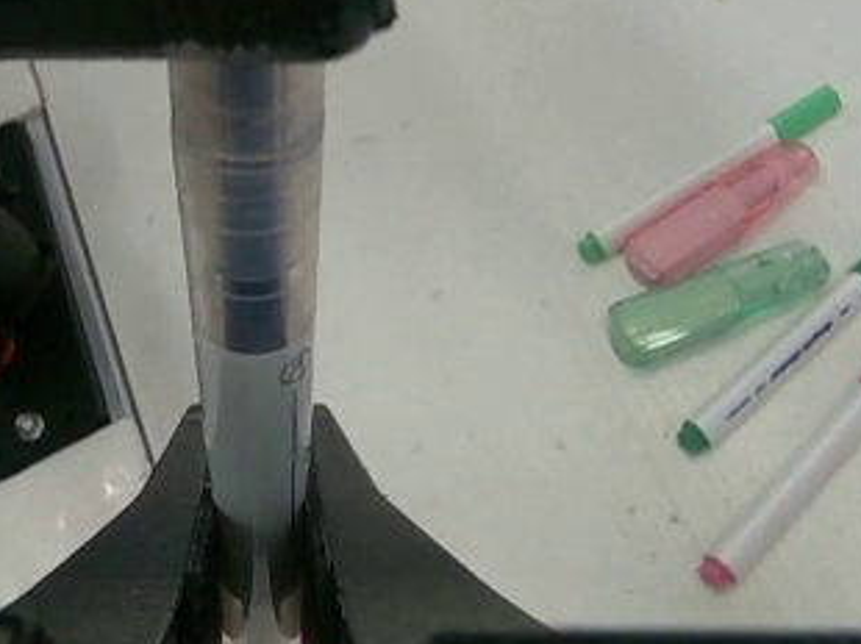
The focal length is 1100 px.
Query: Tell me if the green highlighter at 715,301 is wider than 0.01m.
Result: yes
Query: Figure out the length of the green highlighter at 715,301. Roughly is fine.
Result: 0.09m
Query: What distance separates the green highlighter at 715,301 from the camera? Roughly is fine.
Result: 0.43m
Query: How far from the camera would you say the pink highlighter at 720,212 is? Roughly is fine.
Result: 0.44m
